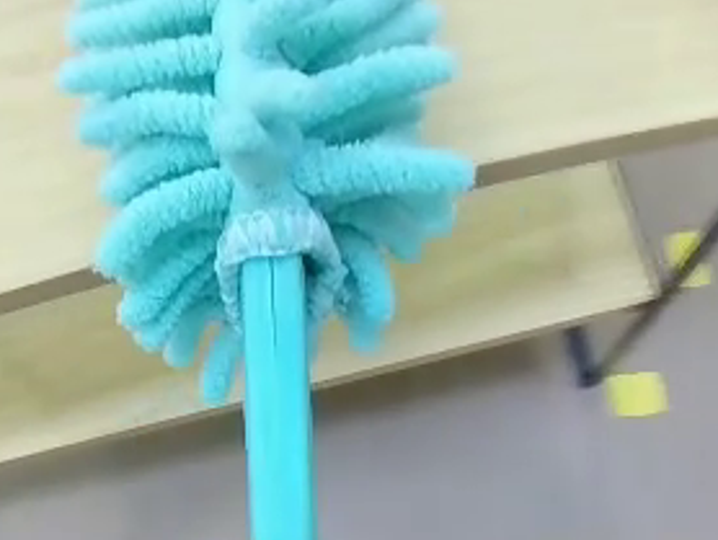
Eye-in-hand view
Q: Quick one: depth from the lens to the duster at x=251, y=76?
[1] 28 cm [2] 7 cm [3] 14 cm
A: [3] 14 cm
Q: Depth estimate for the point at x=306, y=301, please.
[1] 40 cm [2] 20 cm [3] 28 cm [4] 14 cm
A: [4] 14 cm
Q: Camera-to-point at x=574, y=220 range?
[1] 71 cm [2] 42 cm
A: [2] 42 cm
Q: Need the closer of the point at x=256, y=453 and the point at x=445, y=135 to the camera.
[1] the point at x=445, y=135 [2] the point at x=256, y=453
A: [2] the point at x=256, y=453
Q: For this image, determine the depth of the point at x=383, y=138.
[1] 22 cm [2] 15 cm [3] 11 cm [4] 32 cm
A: [2] 15 cm
